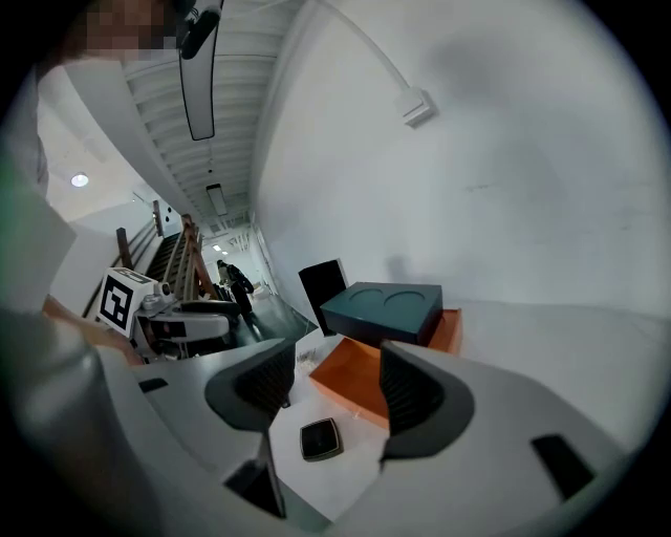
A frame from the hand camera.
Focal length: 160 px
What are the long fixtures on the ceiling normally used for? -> Lighting the room
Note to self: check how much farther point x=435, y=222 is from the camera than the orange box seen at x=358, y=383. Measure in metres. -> 0.126 meters
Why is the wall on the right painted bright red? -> The wall on the right isn't red; it's white.
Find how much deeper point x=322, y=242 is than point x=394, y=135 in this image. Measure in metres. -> 0.631 meters
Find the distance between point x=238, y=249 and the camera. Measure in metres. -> 4.350 meters
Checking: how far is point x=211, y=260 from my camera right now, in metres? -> 3.860 meters
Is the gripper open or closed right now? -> The gripper is open, with a gap between its two fingers.
